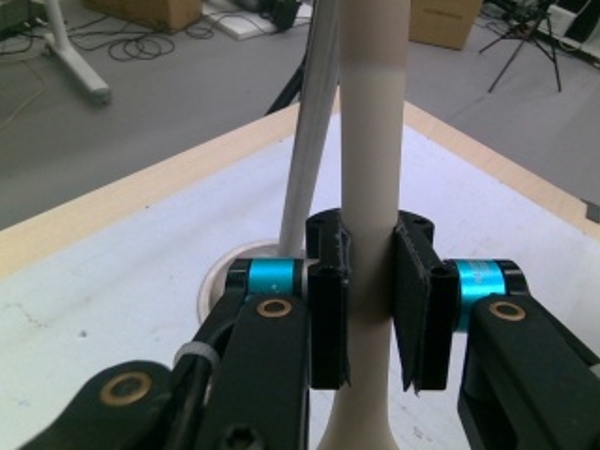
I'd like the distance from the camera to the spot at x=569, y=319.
The spot at x=569, y=319 sits about 16.5 inches away.

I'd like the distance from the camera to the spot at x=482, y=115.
The spot at x=482, y=115 sits about 80.0 inches away.

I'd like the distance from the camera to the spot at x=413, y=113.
The spot at x=413, y=113 sits about 27.2 inches away.

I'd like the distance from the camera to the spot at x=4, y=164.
The spot at x=4, y=164 sits about 53.2 inches away.

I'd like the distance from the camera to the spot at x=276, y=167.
The spot at x=276, y=167 sits about 20.5 inches away.

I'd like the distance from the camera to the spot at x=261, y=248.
The spot at x=261, y=248 sits about 16.7 inches away.

